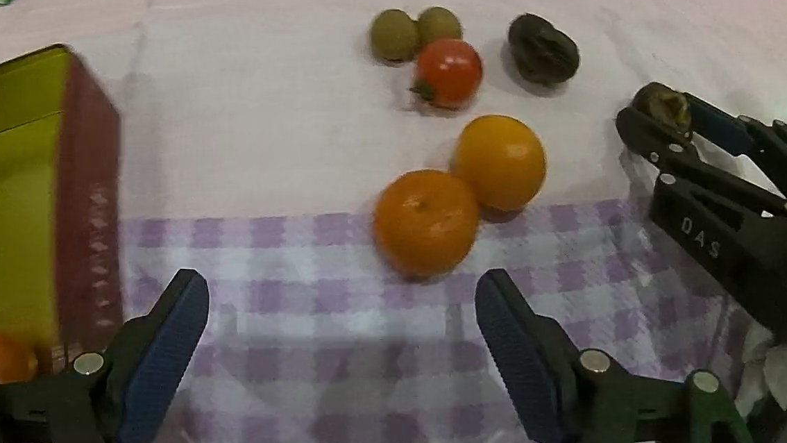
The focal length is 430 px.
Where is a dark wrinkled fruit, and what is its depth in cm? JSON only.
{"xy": [545, 55], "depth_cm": 17.9}
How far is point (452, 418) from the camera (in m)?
0.134
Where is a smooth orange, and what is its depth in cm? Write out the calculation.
Location: (425, 218)
Edges: (426, 169), (426, 278)
Size in pixels = 278 - 169 = 109 px
True size ~ 3.9 cm
Depth = focal length * true size / size in pixels = 430 * 3.9 / 109 = 15.4 cm
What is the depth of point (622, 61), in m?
0.210
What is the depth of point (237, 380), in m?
0.141
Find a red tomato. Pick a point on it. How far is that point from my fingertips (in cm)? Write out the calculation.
Where the fingertips would meet: pixel (342, 274), depth ~ 13.1 cm
Red tomato: pixel (448, 67), depth ~ 17.6 cm
Forward = object depth - fingertip depth = 17.6 - 13.1 = 4.5 cm
Right of the fingertips ~ 4.5 cm
Down from the fingertips ~ -7.5 cm
Distance = sqrt(forward**2 + right**2 + down**2) = sqrt(4.5**2 + 4.5**2 + (-7.5)**2) = 9.8 cm
